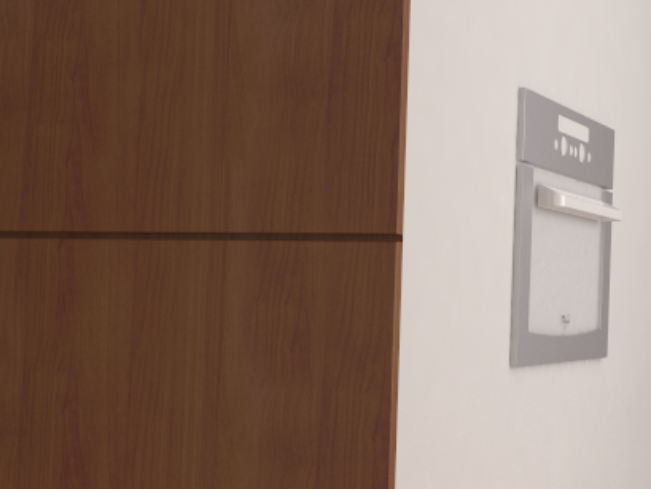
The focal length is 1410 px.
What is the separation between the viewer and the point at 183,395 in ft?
6.56

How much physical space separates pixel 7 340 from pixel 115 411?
0.73 ft

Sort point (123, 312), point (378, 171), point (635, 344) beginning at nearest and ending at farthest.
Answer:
1. point (378, 171)
2. point (123, 312)
3. point (635, 344)

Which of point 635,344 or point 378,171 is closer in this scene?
point 378,171

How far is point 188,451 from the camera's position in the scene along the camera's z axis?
1992mm

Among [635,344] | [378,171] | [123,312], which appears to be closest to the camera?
[378,171]

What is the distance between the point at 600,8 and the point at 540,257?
63cm

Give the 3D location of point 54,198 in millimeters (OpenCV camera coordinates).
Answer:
(-408, -70, 2106)

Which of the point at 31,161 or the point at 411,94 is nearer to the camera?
the point at 411,94

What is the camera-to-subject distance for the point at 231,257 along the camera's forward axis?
6.49ft

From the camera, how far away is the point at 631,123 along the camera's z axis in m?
3.09

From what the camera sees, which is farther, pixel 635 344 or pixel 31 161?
pixel 635 344

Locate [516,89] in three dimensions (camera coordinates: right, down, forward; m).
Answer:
(0.31, -0.25, 2.34)

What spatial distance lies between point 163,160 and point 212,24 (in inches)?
8.0

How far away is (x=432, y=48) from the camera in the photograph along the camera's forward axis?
6.51 feet

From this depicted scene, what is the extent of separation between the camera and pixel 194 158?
201 cm

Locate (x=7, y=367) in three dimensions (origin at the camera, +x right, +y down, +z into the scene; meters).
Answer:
(-0.49, 0.19, 2.13)

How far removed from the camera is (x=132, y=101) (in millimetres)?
2056

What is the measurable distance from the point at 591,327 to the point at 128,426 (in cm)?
110

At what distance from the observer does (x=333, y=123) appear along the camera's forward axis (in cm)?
192

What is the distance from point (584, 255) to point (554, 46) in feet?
1.38

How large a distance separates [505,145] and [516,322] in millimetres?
288

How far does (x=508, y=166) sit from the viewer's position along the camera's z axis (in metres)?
2.31
